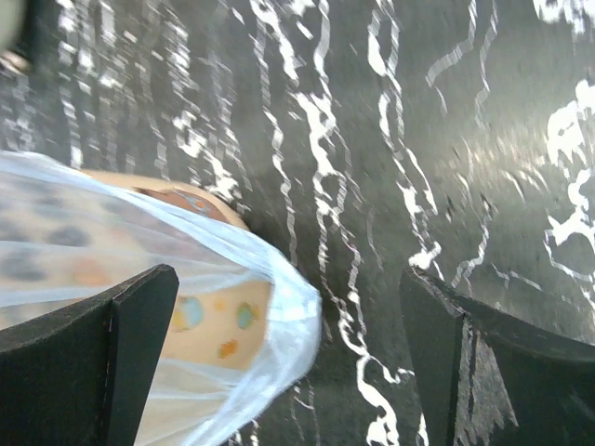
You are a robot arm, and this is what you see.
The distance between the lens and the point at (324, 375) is thirty centimetres.
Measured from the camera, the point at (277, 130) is thirty-two centimetres away.
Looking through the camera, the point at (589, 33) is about twenty-one centimetres away.
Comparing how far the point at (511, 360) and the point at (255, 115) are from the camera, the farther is the point at (255, 115).
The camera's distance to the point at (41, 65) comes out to fifty centimetres.
